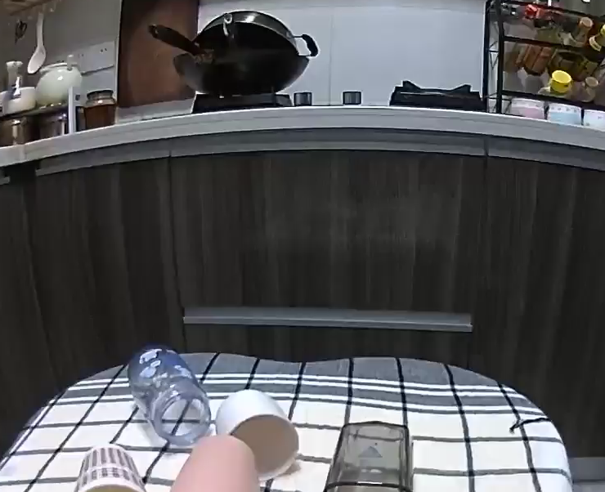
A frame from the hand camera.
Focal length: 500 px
- Please report the distance between the lens and point [258, 141].
Options: 0.435 m | 0.939 m | 0.201 m
- 0.939 m
- Looking at this photo, what's the depth of point [150, 461]?
Options: 0.227 m | 0.865 m | 1.688 m | 0.443 m
- 0.443 m
- For point [81, 38] and point [546, 37], how much farther from the camera is the first?
Options: 0.559 m | 0.371 m
- 0.371 m
- how far away is point [209, 38] from the camera in this shot
Options: 1.040 m | 0.565 m
- 1.040 m
